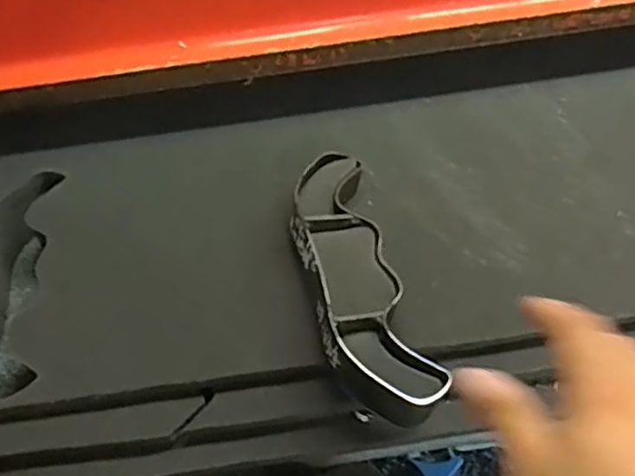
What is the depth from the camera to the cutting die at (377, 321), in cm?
46.9
